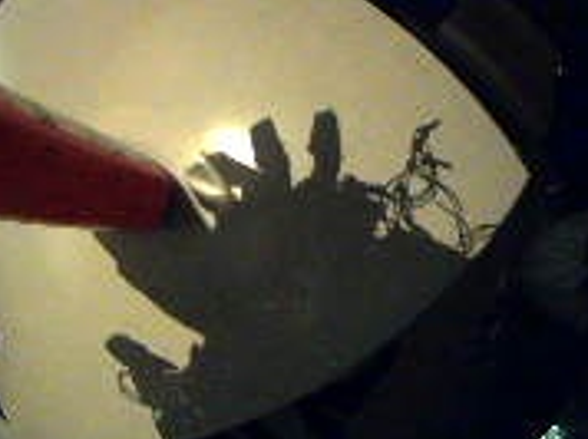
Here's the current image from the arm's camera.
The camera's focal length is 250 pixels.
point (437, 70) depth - 15 cm
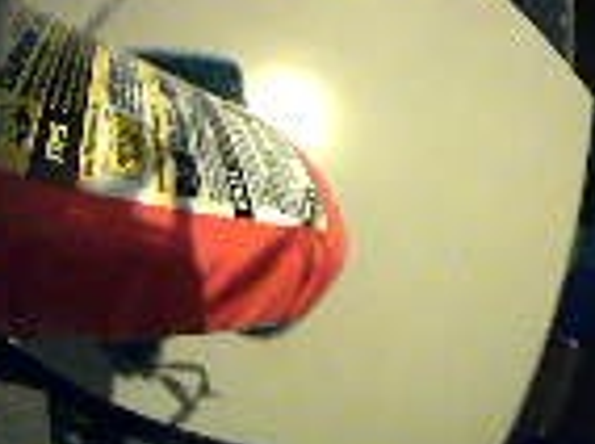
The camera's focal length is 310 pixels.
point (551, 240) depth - 46 cm
